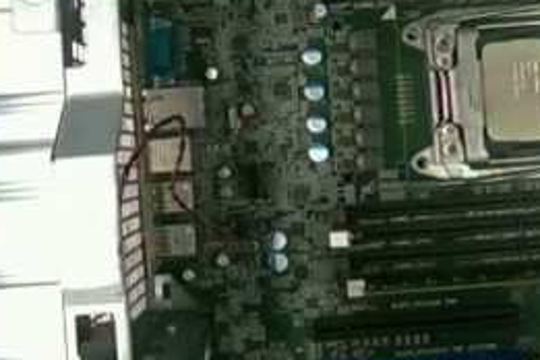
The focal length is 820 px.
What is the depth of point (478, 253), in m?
0.35
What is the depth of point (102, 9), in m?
0.22
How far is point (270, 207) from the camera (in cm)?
35.5
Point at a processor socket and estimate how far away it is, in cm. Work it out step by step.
Location: (526, 75)
Opposite edges: (515, 6), (528, 169)
Size in pixels = √((528 - 515)² + (169 - 6)²) = 164 px
Actual size ≈ 7.1 cm
Distance from the camera = focal length · actual size / size in pixels = 820 · 7.1 / 164 = 35.5 cm
